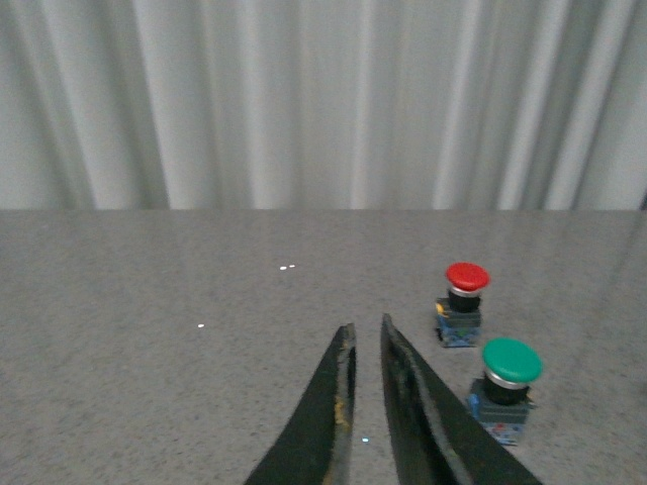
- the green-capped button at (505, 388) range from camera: 26.7 cm.
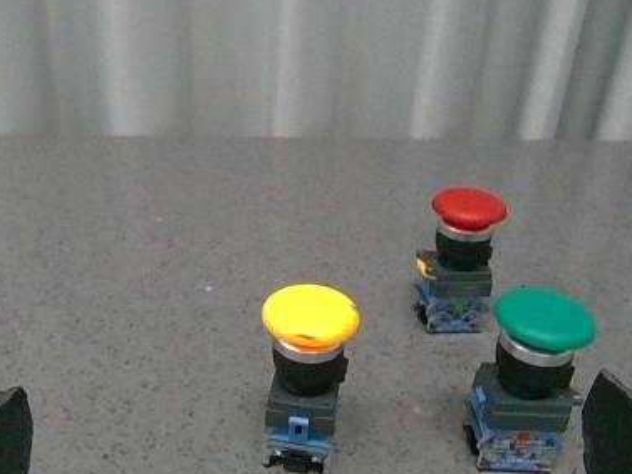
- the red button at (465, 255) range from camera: 36.7 cm.
